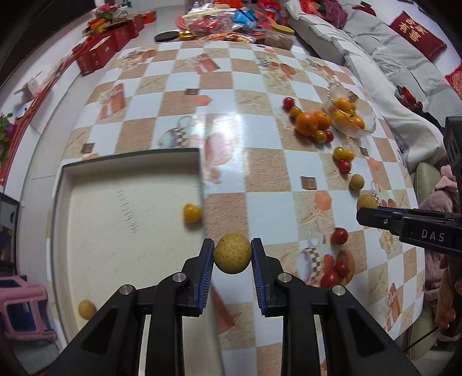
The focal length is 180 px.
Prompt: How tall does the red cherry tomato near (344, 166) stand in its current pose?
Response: ~17 mm

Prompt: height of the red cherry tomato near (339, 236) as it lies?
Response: ~19 mm

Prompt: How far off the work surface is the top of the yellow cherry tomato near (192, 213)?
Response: ~19 mm

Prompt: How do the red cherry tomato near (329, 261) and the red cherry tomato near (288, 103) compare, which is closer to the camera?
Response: the red cherry tomato near (329, 261)

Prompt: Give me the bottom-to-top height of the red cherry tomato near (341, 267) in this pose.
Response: ~18 mm

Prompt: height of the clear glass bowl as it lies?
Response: ~47 mm

